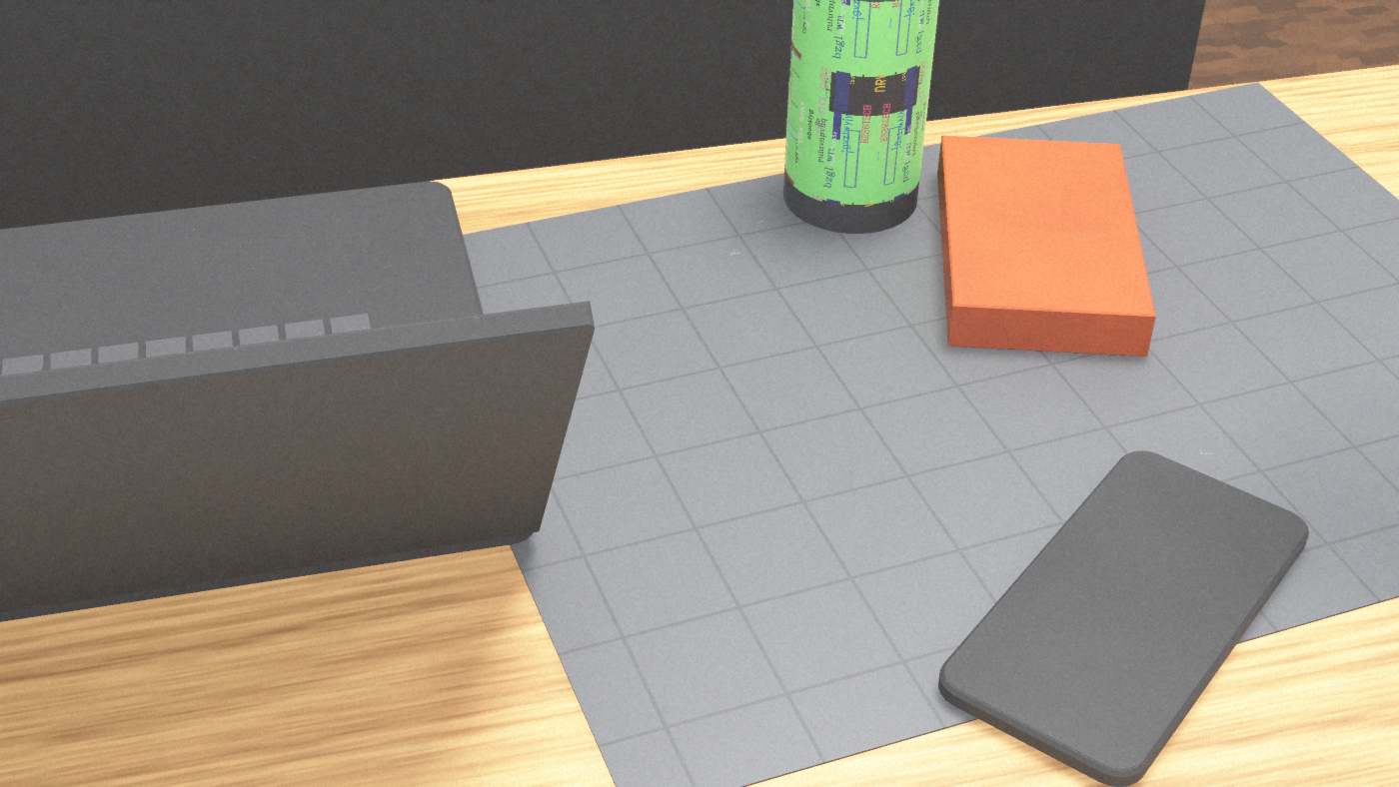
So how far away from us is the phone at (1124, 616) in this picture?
688mm
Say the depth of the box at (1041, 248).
844mm
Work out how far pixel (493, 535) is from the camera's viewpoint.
711mm
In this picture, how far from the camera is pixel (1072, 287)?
821mm
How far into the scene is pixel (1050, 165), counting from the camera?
898mm
